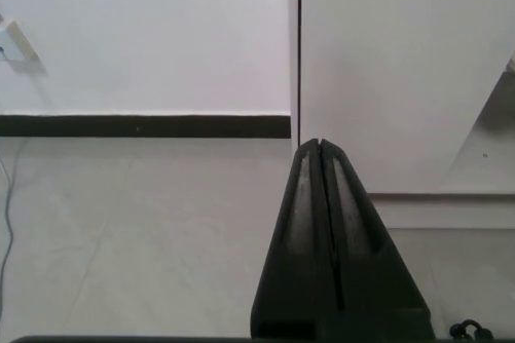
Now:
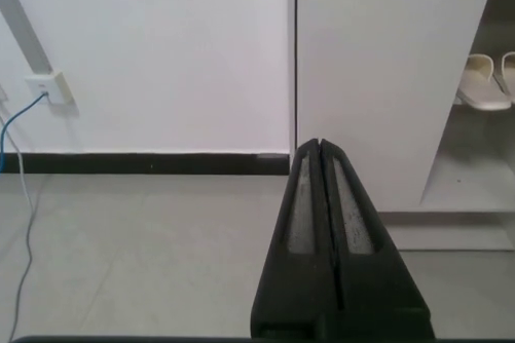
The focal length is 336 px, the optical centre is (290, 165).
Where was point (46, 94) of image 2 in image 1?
[1, 50]
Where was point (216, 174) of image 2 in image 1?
[209, 138]
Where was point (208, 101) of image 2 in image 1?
[195, 56]
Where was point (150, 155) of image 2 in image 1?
[134, 118]
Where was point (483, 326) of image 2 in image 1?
[498, 314]
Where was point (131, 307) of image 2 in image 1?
[121, 292]
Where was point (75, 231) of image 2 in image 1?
[57, 205]
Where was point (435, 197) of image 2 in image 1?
[458, 177]
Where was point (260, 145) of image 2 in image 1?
[258, 107]
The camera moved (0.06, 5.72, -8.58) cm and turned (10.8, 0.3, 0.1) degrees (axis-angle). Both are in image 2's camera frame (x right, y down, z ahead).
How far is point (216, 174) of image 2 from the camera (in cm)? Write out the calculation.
Match in image 1: (209, 138)
Lens distortion: small
Without the rotation = (209, 138) rotated by (-10.8, -0.3, -0.1) degrees = (207, 202)
Parallax in y = 202 - 174 = 28 px
Pixels from centre = 202 - 165 = 37 px
Depth = (focal length * move down - pixels from centre * move ahead) / parallax = (336 * 5.72 - 37 * (-8.58)) / 28 = (1921.92 - (-317.46)) / 28 = 2239.38 / 28 = 80.0 cm
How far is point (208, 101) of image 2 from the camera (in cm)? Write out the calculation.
Match in image 1: (195, 56)
Lens distortion: small
Without the rotation = (195, 56) rotated by (-10.8, -0.3, -0.1) degrees = (197, 123)
Parallax in y = 123 - 101 = 22 px
Pixels from centre = 123 - 165 = -42 px
Depth = (focal length * move down - pixels from centre * move ahead) / parallax = (336 * 5.72 - (-42) * (-8.58)) / 22 = (1921.92 - 360.36) / 22 = 1561.56 / 22 = 71.0 cm
